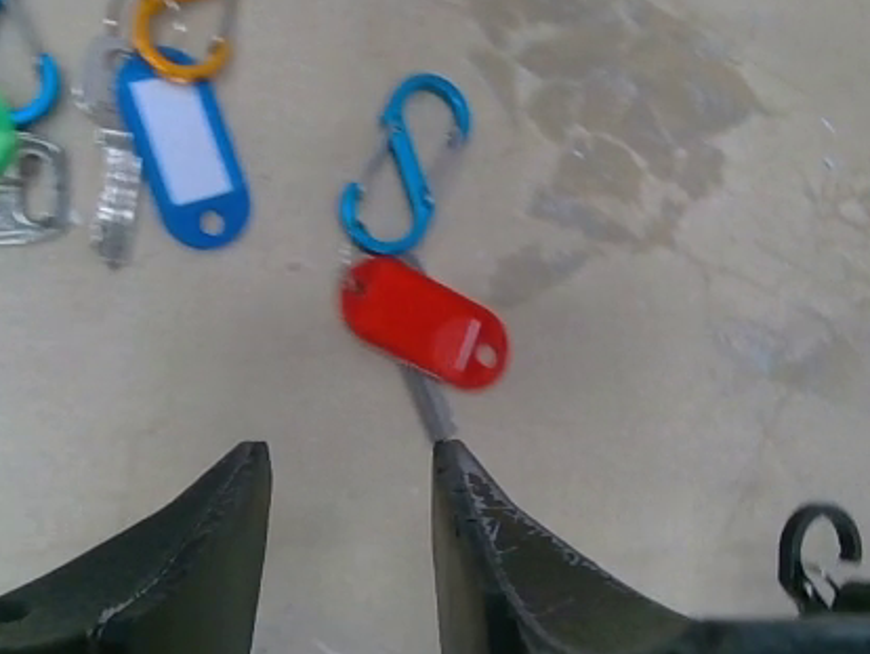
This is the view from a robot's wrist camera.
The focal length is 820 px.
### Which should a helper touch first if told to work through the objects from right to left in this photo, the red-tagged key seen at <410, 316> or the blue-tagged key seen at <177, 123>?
the red-tagged key

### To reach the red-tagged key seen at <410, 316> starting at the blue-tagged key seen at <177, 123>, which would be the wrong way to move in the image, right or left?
left

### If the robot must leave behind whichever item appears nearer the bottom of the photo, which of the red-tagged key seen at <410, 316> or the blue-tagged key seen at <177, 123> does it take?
the blue-tagged key

